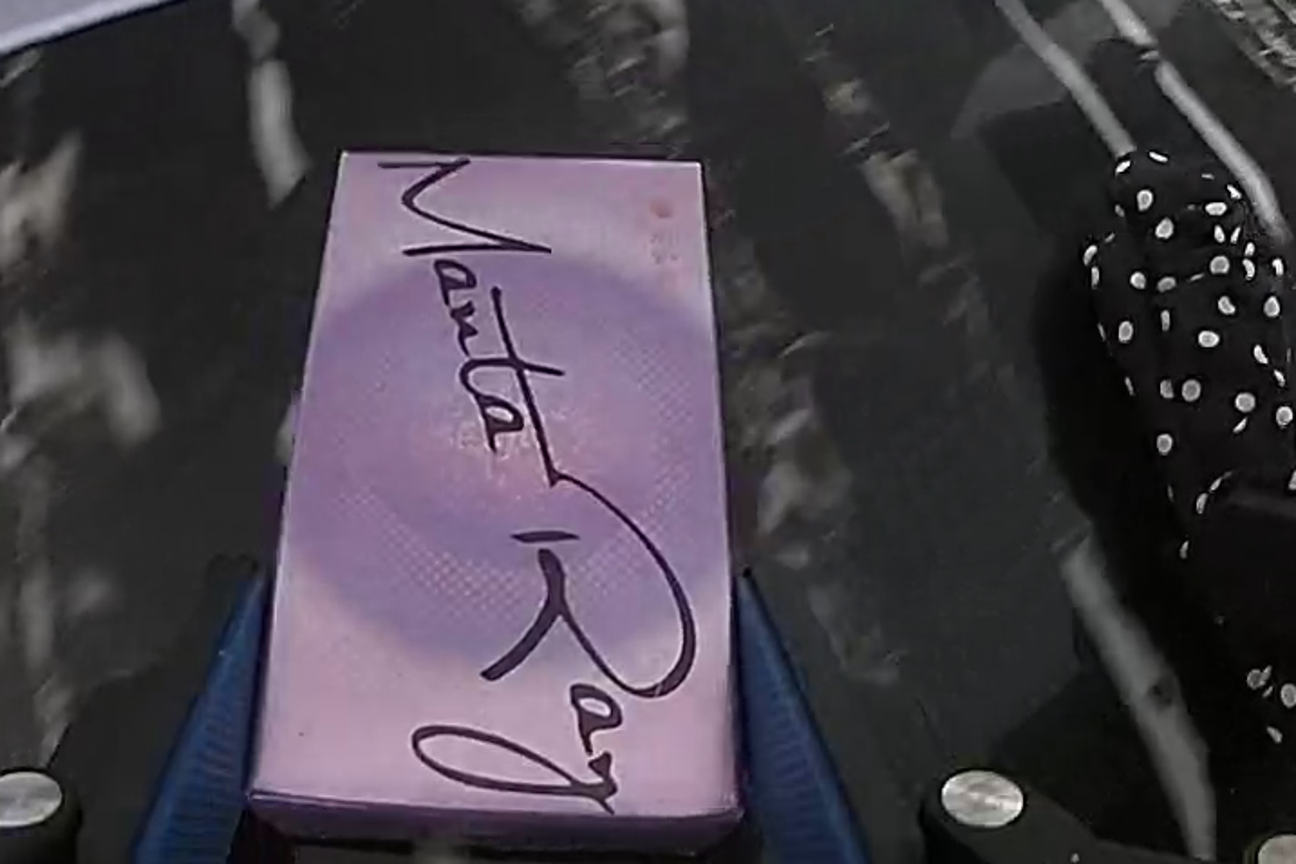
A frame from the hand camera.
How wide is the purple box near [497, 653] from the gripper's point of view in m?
roughly 0.049m

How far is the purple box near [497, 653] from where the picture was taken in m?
roughly 0.110m

